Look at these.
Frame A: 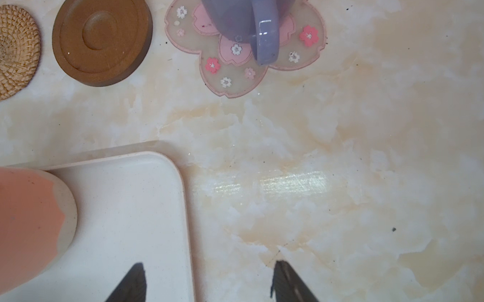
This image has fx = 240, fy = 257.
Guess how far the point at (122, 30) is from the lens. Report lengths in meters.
0.228

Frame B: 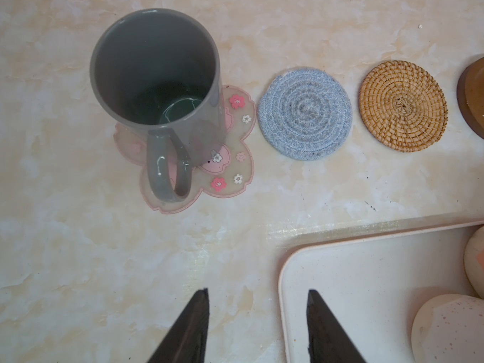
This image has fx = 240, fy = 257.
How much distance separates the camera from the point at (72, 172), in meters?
0.260

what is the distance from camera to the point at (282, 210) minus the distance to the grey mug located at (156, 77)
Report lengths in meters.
0.041

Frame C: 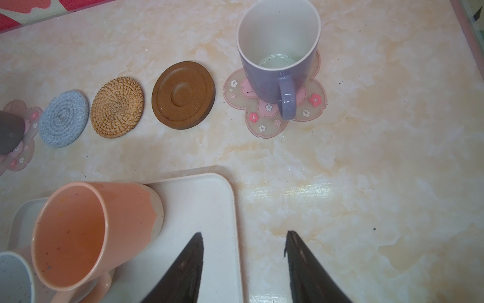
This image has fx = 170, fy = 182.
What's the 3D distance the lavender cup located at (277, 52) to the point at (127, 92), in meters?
0.269

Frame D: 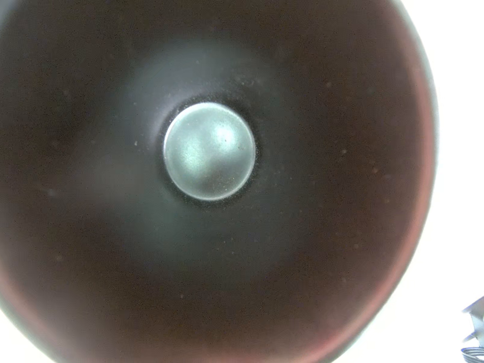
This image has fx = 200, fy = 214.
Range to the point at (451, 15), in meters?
0.164

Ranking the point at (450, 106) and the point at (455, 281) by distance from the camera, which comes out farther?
point at (455, 281)

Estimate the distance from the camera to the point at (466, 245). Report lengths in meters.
0.196

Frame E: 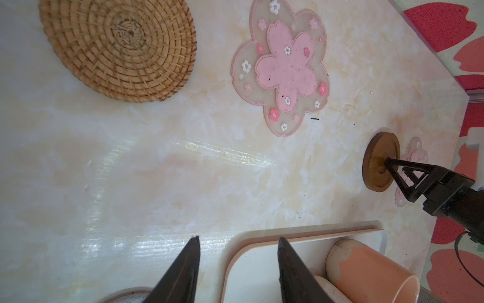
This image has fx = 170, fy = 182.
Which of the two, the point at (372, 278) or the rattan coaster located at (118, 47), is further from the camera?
point at (372, 278)

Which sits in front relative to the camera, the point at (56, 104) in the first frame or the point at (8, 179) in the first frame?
point at (8, 179) in the first frame

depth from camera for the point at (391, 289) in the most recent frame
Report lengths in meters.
0.215

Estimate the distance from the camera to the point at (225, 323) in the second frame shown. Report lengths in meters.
0.238

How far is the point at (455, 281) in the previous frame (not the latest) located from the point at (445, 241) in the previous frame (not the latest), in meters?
0.041

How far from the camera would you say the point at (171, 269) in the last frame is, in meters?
0.070

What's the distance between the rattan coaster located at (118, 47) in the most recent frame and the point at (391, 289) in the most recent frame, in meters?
0.390

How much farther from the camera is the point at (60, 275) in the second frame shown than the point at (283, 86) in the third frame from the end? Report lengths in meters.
0.071

